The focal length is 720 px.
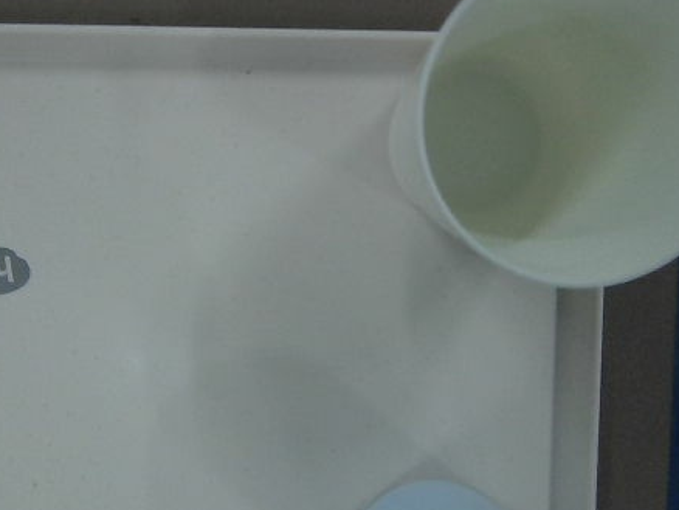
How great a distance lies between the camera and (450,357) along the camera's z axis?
25.3 cm

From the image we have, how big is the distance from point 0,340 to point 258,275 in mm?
89

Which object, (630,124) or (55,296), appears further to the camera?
(55,296)

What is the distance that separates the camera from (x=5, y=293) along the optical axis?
23.3 cm

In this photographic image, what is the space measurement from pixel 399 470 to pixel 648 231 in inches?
4.74

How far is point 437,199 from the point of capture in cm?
16.7

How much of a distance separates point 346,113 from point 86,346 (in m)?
0.117

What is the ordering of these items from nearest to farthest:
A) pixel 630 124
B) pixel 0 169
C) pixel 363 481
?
1. pixel 630 124
2. pixel 0 169
3. pixel 363 481

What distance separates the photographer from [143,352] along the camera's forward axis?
0.240 m

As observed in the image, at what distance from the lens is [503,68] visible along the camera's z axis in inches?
9.42

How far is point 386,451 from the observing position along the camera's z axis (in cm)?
25.3

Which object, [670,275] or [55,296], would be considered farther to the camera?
[670,275]

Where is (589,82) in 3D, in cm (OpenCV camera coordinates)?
(7.2, -5.0, 21.3)

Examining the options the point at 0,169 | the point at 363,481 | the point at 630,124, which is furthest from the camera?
the point at 363,481

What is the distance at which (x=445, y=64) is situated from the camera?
0.779ft

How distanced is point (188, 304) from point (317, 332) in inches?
1.76

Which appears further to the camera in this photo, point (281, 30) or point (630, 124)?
point (281, 30)

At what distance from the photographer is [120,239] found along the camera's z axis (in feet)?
0.774

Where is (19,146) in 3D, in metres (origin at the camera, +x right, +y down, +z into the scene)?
(-0.105, -0.036, 0.229)

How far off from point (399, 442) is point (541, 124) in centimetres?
11.7

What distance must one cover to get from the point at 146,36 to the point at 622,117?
145 millimetres

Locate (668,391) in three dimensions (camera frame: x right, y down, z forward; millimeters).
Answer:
(115, 48, 266)

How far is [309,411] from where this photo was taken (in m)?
0.248
